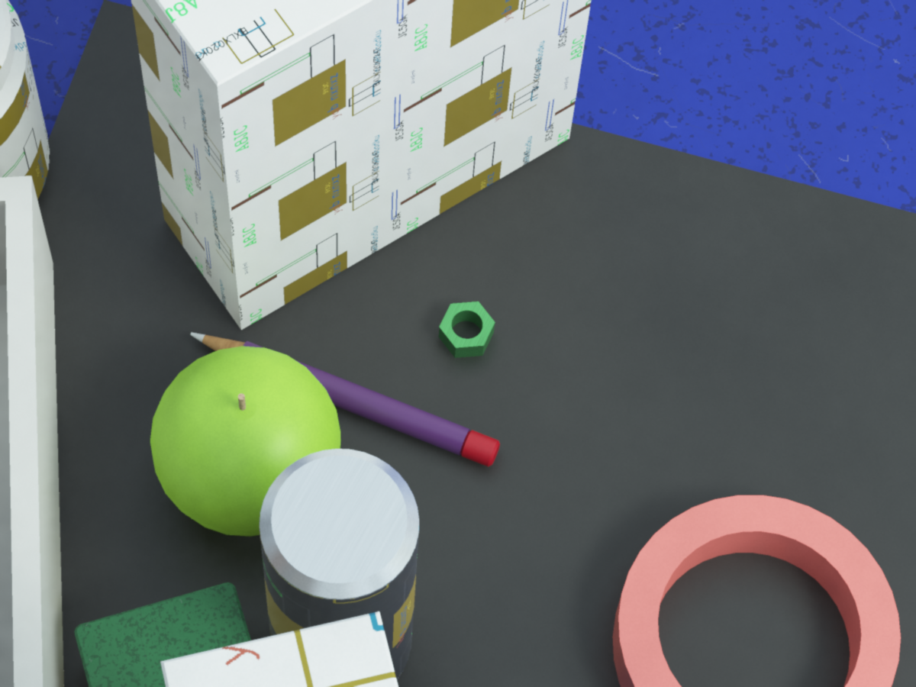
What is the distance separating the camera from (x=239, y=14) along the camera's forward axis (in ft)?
2.794

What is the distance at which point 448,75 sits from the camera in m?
0.940

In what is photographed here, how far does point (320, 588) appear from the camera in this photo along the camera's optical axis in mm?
837

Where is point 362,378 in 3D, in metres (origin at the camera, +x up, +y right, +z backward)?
(-0.014, -0.038, -1.012)

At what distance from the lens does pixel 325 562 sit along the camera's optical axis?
83.8cm

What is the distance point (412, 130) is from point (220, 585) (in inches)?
7.25

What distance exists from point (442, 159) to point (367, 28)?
0.134 metres

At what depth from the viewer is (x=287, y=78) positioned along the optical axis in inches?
34.09

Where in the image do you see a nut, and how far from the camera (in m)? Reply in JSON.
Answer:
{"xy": [466, 314], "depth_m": 1.018}

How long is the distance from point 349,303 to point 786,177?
190 mm

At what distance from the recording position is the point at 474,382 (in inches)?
39.88

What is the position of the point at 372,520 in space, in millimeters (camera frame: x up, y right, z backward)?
(-58, -28, -845)

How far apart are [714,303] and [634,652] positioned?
0.161m

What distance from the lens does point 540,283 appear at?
1032 mm

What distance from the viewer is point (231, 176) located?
901 mm

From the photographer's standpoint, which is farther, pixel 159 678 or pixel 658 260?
pixel 658 260

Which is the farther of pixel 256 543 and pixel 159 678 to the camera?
pixel 256 543

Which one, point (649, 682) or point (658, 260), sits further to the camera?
point (658, 260)
